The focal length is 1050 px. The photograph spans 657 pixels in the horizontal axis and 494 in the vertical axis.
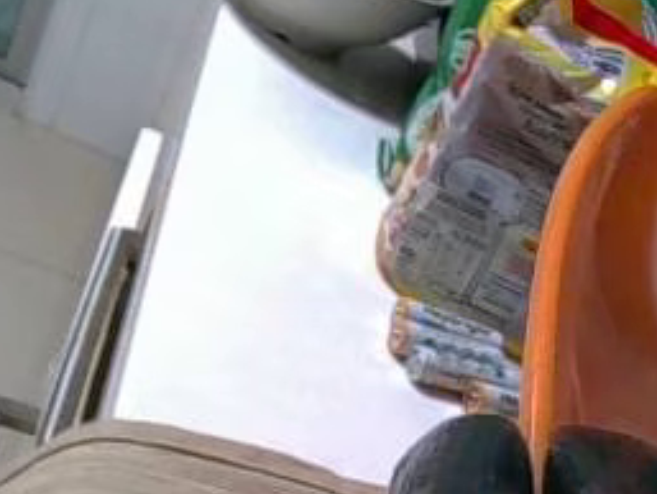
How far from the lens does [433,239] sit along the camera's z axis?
442mm

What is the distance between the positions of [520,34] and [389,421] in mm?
158

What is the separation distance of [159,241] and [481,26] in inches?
6.04

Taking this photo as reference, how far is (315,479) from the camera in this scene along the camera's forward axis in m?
0.311

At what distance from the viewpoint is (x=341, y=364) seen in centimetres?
38.6

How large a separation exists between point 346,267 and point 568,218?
32.9 cm

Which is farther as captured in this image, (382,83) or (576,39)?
(382,83)

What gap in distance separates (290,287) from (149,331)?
3.08 inches

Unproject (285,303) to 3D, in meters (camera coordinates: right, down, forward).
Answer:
(-0.016, 0.022, 0.406)

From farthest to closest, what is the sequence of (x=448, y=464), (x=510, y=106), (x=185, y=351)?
(x=510, y=106)
(x=185, y=351)
(x=448, y=464)

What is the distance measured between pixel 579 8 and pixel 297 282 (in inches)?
6.30

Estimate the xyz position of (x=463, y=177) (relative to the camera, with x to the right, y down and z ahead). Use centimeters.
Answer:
(5.5, -2.8, 42.8)

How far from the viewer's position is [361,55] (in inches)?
27.88

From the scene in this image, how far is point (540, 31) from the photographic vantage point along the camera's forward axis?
413mm

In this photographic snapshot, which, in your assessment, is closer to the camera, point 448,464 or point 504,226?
point 448,464

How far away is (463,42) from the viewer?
50.2cm

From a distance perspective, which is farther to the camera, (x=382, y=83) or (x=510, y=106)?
(x=382, y=83)

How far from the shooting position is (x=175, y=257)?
401mm

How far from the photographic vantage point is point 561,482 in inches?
3.18

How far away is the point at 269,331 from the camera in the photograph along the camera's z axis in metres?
0.385

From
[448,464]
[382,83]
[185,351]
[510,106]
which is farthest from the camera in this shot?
[382,83]

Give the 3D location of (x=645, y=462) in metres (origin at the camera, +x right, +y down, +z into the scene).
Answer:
(0.026, 0.017, 0.082)

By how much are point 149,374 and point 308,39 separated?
370 mm
